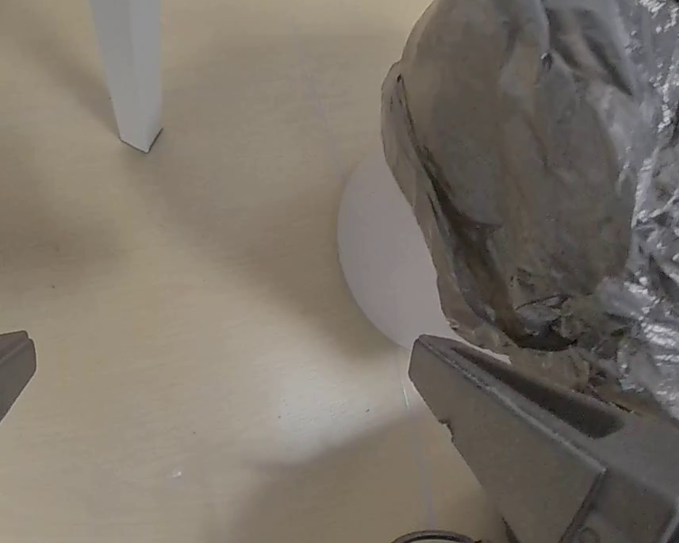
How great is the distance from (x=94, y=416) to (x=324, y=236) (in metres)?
0.210

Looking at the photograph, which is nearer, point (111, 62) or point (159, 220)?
point (111, 62)

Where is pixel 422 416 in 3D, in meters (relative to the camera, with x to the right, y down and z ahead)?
(0.067, 0.115, 0.339)

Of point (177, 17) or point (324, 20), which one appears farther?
point (324, 20)

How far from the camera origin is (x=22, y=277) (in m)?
0.234

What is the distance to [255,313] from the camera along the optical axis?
11.69 inches

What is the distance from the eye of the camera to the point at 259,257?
303mm

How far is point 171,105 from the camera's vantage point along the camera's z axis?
0.288 meters

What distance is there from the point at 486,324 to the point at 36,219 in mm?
282

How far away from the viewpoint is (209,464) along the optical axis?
10.78 inches

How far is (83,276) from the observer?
0.825ft

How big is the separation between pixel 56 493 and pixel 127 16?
0.983 ft

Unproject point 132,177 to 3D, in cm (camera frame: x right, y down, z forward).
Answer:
(-15.1, -6.4, 27.1)

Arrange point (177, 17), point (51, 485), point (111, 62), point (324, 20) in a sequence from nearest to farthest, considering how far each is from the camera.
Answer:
point (111, 62) < point (51, 485) < point (177, 17) < point (324, 20)

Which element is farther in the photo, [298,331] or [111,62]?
[298,331]

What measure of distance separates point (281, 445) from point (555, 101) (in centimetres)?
27.5

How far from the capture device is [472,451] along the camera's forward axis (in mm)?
86

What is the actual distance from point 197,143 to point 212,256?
0.295 feet

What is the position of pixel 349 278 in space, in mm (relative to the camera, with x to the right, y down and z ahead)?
(7, 5, 320)

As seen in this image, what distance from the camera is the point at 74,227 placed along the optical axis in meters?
0.251

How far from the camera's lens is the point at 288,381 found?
0.301m

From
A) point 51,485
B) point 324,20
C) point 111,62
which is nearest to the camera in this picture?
point 111,62

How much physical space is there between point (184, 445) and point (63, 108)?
0.267 meters
